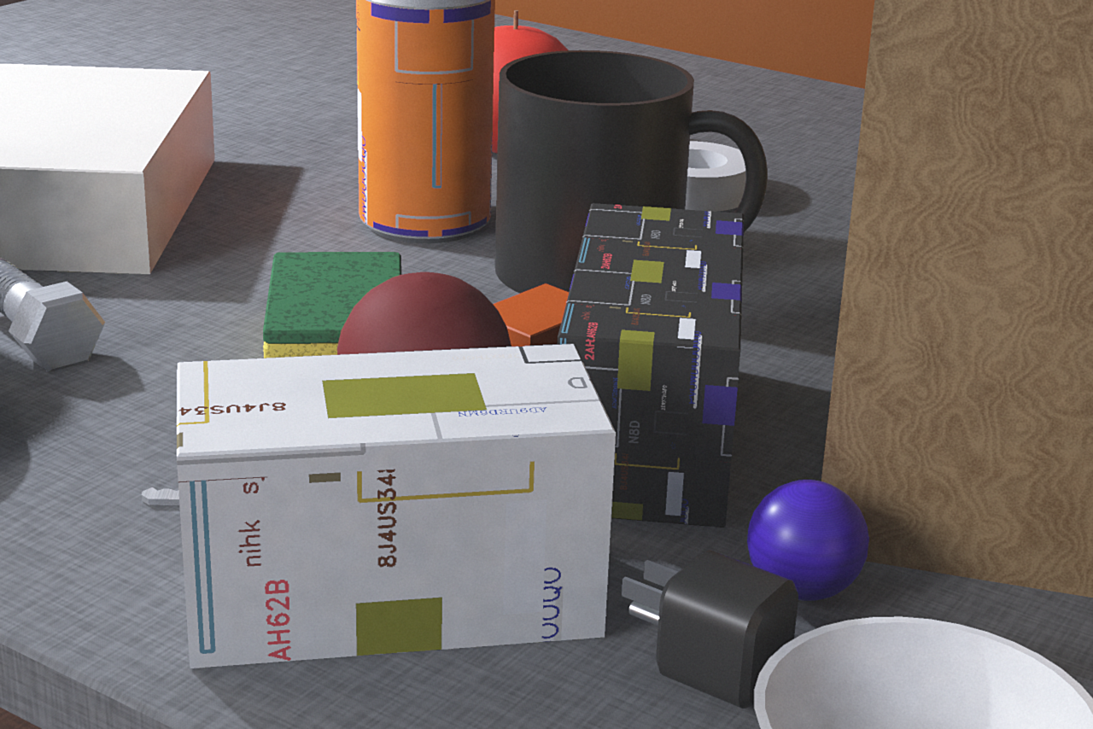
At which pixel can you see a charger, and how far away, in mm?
[716, 621], 531 mm

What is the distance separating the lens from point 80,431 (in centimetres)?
69.2

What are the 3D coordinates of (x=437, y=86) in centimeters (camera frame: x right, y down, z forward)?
(-5.1, -13.0, 84.4)

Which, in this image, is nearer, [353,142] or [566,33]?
[353,142]

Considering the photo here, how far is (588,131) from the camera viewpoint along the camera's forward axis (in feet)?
2.564

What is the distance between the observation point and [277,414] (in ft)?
1.789

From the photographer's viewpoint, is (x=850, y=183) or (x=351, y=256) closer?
(x=351, y=256)

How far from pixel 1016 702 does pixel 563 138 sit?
34.9 cm

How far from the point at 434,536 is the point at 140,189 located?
33.4cm

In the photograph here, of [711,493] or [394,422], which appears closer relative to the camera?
[394,422]

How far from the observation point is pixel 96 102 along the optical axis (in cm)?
90.5

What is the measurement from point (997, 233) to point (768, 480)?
0.151 metres

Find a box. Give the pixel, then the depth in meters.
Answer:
(392, 503), 0.540 meters

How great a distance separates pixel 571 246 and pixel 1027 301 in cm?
27.6

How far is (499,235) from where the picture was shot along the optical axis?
83.4cm

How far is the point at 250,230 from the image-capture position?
890mm

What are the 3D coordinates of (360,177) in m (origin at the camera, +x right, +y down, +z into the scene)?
(-0.091, -0.092, 0.886)

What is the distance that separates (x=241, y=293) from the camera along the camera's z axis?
0.818m

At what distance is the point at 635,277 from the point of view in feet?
2.182
